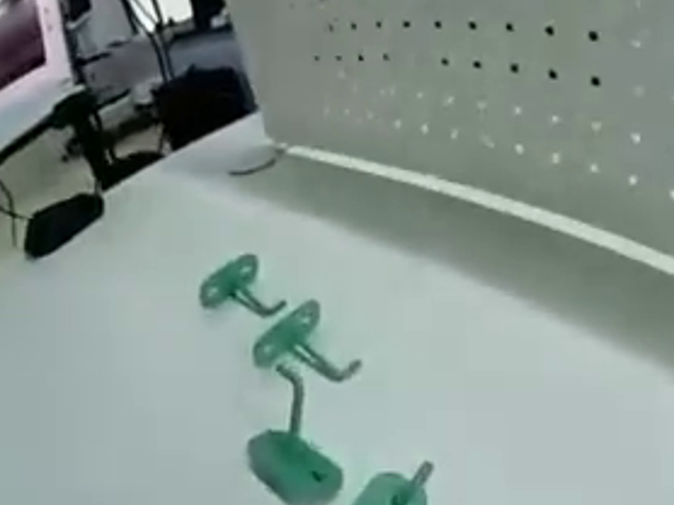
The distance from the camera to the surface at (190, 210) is 0.460 meters.
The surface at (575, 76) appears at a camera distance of 0.251 meters.
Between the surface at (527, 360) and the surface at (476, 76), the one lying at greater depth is the surface at (476, 76).
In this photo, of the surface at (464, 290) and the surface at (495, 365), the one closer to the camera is the surface at (495, 365).
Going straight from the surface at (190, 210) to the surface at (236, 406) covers 0.264 meters.
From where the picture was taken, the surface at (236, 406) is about 0.239 meters away.
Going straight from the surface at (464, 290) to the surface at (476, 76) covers 0.137 meters.
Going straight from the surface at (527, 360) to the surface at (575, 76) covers 0.157 meters.
